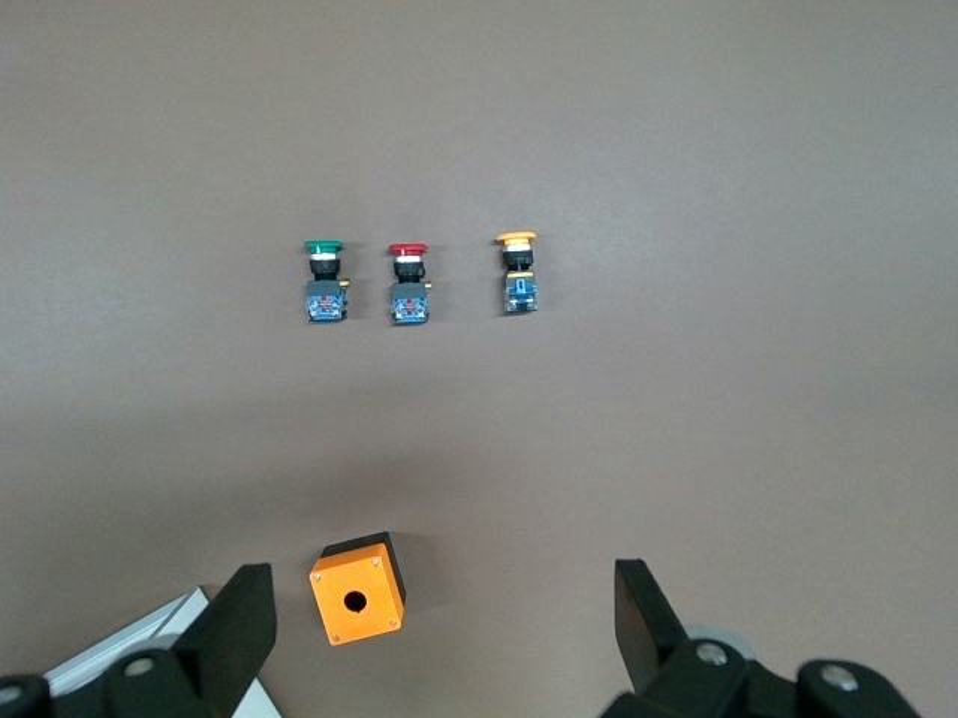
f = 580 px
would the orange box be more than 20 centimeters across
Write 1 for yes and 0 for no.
0
